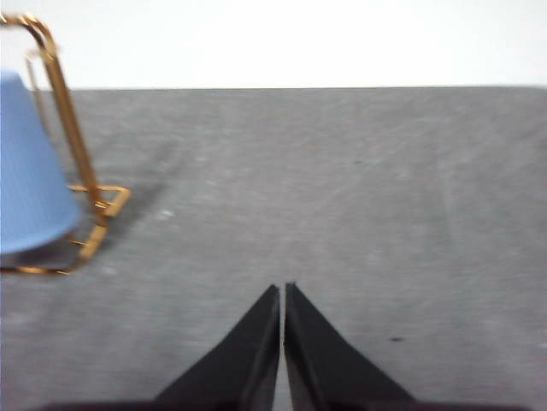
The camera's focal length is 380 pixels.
depth order pixel <346, 132> vs pixel <399, 324> - farther = pixel <346, 132>
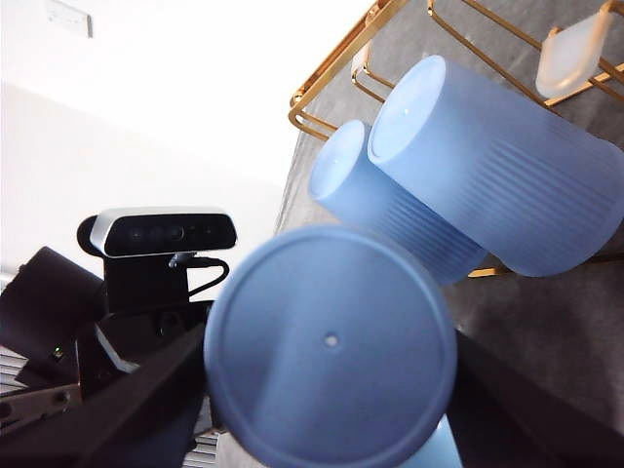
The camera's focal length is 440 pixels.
depth order pixel <595, 301> vs pixel <335, 263> - farther = pixel <595, 301>
